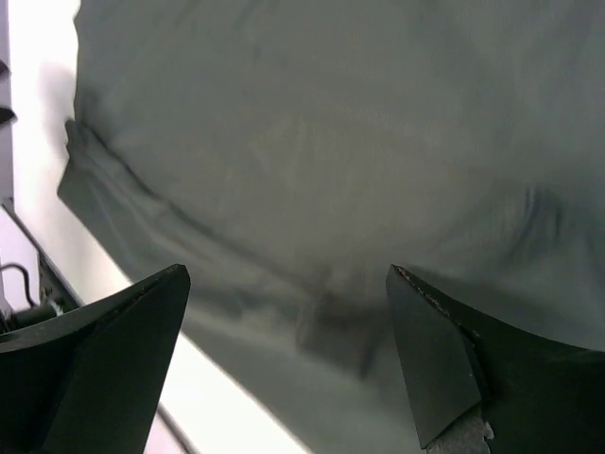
**Distance of the spot at <91, 71> from the lens? (in inches)**
15.0 in

**Of the spot at <475, 410> and the spot at <65, 208>, which has the smaller depth?**
the spot at <475, 410>

**Which is the closer of the two, the spot at <405, 282> or the spot at <17, 50>?**
the spot at <405, 282>

**how far apart the spot at <17, 50> and the spot at <65, 208>
(in inches)**
9.3 in

